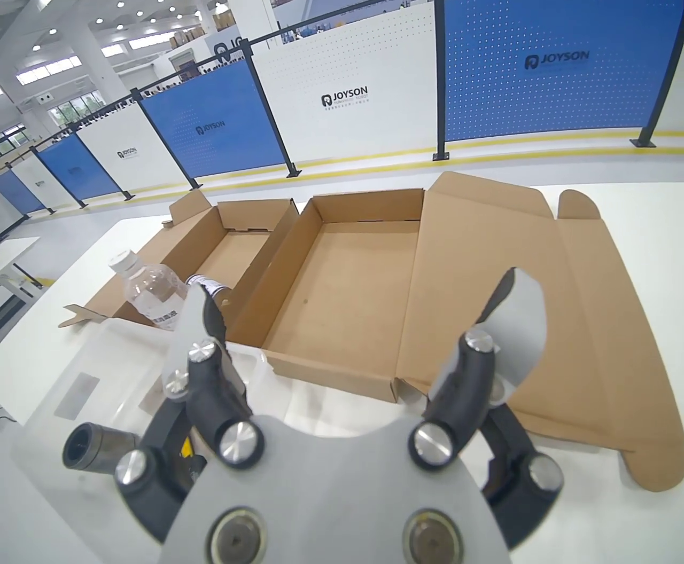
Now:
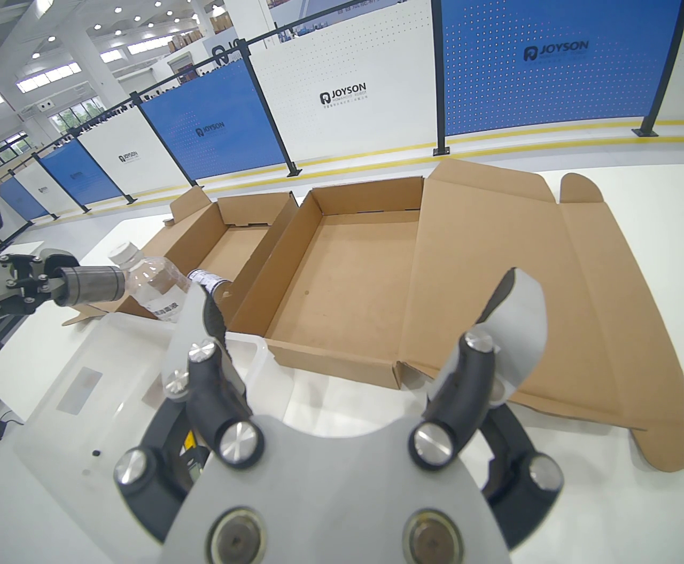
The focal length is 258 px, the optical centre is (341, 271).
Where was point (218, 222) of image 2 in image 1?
[217, 226]
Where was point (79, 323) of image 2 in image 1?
[75, 325]
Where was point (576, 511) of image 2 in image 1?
[565, 527]
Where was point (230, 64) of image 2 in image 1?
[231, 63]
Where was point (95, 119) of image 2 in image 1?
[94, 114]
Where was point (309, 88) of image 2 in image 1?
[310, 90]
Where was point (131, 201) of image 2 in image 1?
[129, 197]
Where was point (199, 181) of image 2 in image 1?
[198, 180]
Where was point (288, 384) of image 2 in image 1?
[286, 395]
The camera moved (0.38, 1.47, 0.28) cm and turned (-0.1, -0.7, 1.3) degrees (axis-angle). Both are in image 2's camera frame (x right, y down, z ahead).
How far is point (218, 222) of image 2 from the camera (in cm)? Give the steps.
Match in image 1: (217, 226)
Lens distortion: small
With the camera's turn undone = (217, 226) rotated by (0.1, 0.7, -1.3) degrees = (220, 229)
Shift in y = 229 - 222 = 7 px, too small to triangulate
Estimated depth ≈ 59.4 cm
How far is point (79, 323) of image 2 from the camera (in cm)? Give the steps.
Match in image 1: (75, 325)
Lens distortion: too large to triangulate
Estimated depth ≈ 54.2 cm
